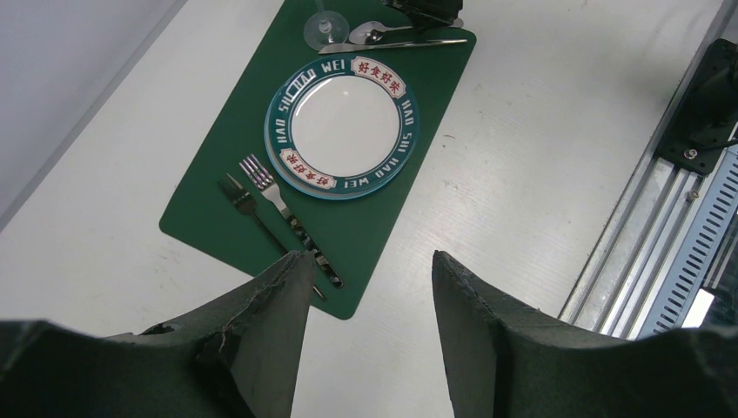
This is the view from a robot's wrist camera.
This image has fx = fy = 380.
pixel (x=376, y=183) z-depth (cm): 47.6
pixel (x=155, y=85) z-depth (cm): 55.4
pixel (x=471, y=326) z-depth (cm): 8.8
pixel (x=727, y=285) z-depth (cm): 45.7
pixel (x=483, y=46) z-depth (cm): 52.7
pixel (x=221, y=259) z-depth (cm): 50.3
